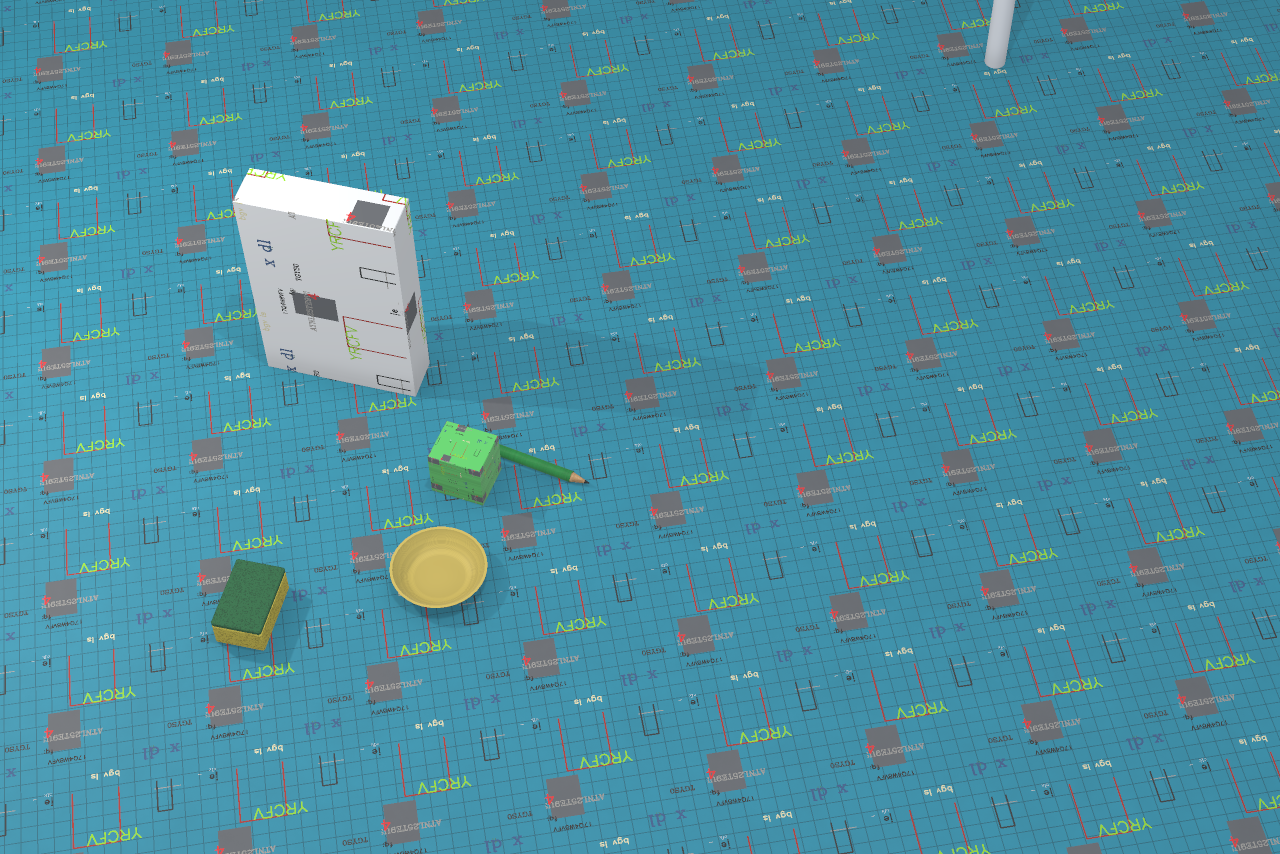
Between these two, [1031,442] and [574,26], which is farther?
[574,26]

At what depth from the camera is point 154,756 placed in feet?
7.978

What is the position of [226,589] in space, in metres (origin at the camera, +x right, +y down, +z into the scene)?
(-0.460, 0.181, 2.515)

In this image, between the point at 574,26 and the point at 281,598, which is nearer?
the point at 281,598

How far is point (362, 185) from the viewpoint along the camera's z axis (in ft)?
9.654

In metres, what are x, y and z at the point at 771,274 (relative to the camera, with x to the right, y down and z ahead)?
(0.165, -0.192, 2.844)

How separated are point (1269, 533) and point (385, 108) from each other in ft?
4.172

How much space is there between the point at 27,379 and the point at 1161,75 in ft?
5.048

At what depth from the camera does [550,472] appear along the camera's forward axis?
264.6 centimetres

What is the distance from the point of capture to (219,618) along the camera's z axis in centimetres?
249.2

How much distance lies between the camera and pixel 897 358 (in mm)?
2760

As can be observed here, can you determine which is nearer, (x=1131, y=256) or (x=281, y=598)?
(x=281, y=598)

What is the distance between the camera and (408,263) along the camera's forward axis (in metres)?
2.580

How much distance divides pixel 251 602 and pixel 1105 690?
94.4 cm

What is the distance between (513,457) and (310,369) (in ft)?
0.932

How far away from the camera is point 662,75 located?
306.3 centimetres

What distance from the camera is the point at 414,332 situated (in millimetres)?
2664
